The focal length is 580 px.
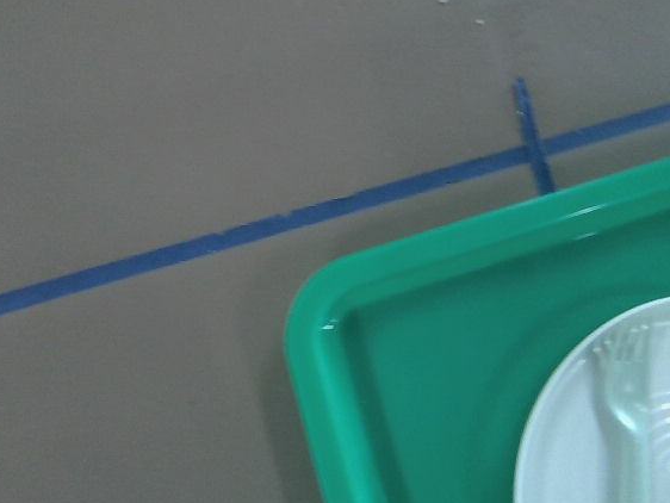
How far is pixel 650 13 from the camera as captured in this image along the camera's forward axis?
0.969ft

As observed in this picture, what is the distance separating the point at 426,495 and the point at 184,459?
0.130m

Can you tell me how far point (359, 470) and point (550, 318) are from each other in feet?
0.382

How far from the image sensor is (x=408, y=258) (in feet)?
0.872

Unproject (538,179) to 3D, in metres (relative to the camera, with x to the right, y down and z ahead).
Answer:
(0.110, -0.039, 0.307)

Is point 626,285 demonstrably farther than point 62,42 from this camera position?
No

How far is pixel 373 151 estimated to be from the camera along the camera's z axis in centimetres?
30.5

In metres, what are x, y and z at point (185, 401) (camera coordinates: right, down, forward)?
(-0.079, 0.080, 0.322)

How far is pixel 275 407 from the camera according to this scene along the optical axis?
0.319 meters

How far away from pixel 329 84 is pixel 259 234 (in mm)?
87

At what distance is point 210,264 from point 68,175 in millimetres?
90

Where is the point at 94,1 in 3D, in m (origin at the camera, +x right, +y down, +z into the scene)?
(-0.132, -0.138, 0.333)

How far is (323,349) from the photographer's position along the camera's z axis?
274 millimetres

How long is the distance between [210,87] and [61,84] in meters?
0.083

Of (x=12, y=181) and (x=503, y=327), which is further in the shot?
(x=12, y=181)

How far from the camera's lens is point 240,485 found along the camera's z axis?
0.319 metres

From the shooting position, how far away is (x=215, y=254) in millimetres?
319

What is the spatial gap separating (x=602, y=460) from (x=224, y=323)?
0.668 feet

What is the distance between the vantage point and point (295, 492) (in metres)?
0.317

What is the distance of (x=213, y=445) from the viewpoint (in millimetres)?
321

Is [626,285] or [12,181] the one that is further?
[12,181]
